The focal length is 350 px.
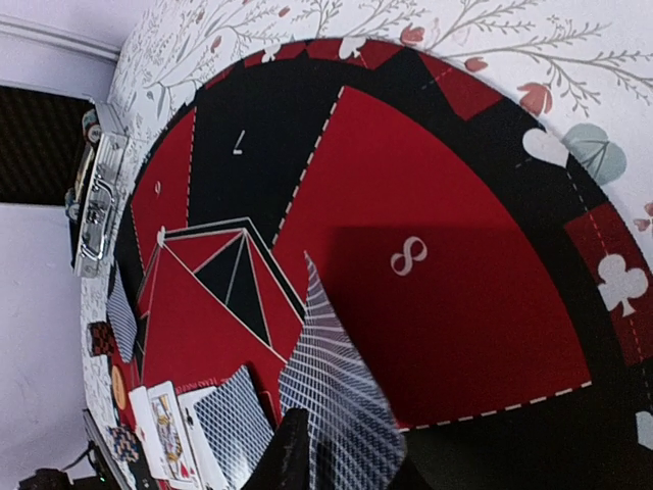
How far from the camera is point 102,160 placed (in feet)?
1.115

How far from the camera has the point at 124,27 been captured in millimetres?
479

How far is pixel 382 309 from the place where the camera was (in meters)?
0.113

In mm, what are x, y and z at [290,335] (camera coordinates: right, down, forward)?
(-16, 38, 141)

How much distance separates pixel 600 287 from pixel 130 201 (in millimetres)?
363

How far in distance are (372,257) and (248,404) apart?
99mm

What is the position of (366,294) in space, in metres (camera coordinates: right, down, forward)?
(0.013, 0.018, 0.118)

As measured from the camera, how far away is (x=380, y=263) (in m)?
0.115

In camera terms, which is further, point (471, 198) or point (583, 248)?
point (471, 198)

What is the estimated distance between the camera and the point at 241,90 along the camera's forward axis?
185 mm

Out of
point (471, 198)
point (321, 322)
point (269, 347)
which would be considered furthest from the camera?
point (269, 347)

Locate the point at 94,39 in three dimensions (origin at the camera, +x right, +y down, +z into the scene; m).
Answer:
(-0.461, -0.401, 0.496)

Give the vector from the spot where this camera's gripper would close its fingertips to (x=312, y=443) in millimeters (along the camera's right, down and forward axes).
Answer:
(-6, 3, -8)

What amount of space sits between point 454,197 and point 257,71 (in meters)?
0.136

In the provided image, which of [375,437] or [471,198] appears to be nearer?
[375,437]

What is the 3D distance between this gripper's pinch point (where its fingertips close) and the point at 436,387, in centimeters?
3.3

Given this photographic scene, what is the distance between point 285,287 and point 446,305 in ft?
0.232

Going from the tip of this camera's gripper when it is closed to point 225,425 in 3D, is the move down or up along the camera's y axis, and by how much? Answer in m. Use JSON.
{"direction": "down", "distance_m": 0.047}

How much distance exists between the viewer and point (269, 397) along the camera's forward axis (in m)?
0.147

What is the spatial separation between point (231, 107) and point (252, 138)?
38 mm

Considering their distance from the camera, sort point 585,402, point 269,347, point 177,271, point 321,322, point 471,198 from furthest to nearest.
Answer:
point 177,271 → point 269,347 → point 321,322 → point 471,198 → point 585,402

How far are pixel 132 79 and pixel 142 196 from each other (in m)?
0.244

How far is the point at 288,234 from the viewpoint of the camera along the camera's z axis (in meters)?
0.147

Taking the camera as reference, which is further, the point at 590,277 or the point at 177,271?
the point at 177,271

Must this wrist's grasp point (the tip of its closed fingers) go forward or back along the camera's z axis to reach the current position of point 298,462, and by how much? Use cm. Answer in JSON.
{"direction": "back", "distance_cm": 2.3}

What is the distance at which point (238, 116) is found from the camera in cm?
18.4

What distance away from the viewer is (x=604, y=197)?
0.231ft
